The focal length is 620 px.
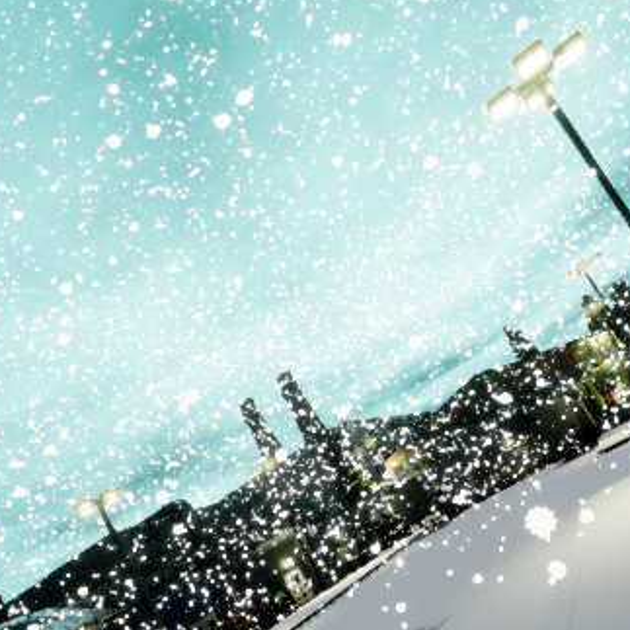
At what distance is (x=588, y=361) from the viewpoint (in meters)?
54.2

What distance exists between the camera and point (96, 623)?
3565 centimetres

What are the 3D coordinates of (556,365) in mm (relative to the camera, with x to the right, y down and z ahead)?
(21958, 4981, 55394)

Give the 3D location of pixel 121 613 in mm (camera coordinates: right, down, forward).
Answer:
(-12255, 19115, 37483)

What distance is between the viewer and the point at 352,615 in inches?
896

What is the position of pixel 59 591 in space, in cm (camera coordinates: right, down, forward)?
(-1740, 1910, 4073)

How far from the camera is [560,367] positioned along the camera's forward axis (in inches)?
2174

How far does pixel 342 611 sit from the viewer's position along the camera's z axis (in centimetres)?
2576

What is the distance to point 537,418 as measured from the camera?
4124 cm

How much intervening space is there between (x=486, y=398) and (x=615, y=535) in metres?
47.7

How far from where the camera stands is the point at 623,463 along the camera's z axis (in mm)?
23993

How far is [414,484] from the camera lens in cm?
4437

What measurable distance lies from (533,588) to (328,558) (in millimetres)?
33627

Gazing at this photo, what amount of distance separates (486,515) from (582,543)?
23162mm

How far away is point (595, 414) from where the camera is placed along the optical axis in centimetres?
5336
